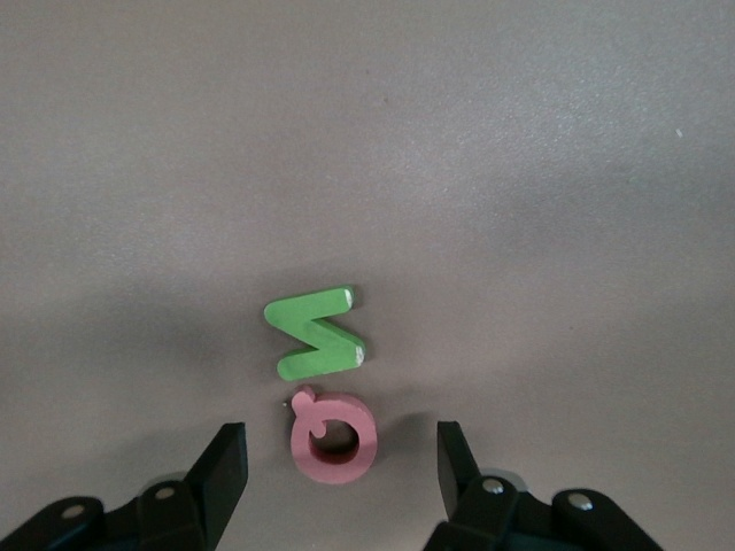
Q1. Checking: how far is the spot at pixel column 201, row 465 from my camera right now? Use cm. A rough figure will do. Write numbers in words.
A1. twelve centimetres

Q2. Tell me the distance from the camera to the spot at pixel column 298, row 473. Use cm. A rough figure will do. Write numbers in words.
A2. seventeen centimetres

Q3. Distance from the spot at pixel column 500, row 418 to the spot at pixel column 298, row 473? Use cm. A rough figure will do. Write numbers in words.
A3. eight centimetres

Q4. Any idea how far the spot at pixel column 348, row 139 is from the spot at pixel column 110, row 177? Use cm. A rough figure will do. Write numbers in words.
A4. nine centimetres

